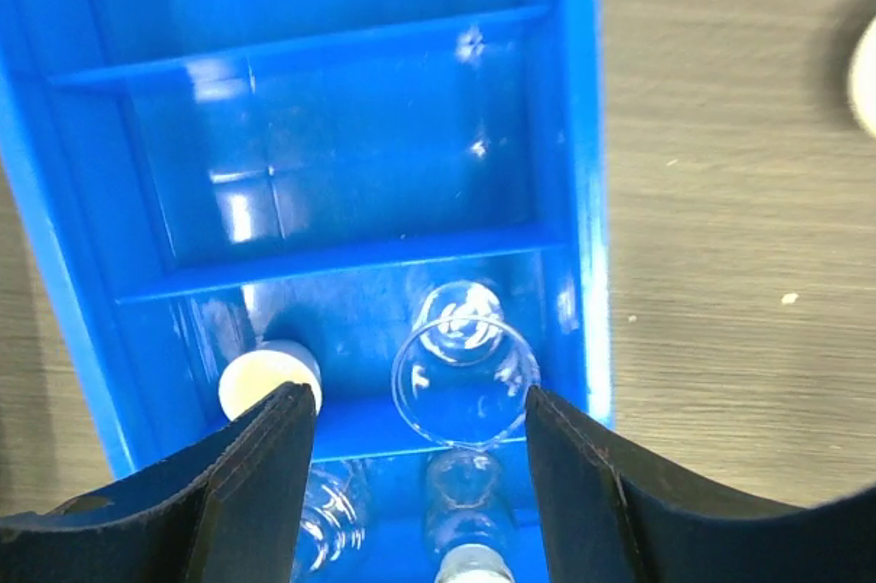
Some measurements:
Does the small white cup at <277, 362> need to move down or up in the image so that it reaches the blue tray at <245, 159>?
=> Up.
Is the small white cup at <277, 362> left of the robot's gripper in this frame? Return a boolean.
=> True
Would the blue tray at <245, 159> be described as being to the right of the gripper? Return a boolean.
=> False
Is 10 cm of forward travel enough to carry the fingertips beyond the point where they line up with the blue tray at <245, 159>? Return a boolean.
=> False
